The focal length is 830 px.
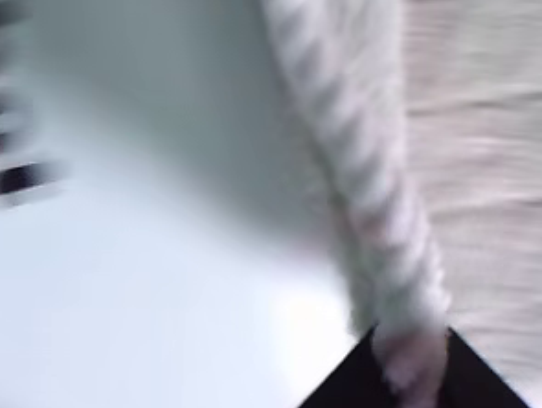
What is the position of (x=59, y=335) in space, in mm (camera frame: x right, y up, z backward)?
(-49, -30, -207)

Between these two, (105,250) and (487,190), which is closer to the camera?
(487,190)

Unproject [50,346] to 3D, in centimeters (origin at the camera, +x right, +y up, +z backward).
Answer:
(-5.1, -3.3, -20.9)

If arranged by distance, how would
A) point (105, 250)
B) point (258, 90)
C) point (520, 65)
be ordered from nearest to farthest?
point (520, 65) < point (258, 90) < point (105, 250)

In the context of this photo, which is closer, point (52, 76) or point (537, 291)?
point (537, 291)

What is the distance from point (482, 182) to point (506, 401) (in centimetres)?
6.5

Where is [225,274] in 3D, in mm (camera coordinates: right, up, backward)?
(-10, -15, -186)

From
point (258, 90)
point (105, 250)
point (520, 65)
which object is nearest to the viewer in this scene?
point (520, 65)

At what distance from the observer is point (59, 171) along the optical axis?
0.636 feet

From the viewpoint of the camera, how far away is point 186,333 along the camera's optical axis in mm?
194

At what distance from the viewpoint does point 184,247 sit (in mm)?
188

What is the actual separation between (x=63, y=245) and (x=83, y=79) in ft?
0.13

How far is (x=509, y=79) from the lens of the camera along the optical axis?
0.15 metres

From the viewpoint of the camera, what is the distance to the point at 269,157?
0.570 ft

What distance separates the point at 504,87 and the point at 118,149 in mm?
85

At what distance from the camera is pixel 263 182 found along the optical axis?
0.18m

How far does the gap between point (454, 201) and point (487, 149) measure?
12mm

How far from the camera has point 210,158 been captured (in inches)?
7.05

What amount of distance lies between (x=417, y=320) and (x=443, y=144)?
0.04 metres

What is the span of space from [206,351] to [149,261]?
2.4cm

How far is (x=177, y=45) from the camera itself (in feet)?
0.57

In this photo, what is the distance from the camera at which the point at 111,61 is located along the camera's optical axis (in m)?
0.18

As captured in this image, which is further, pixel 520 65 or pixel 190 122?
pixel 190 122
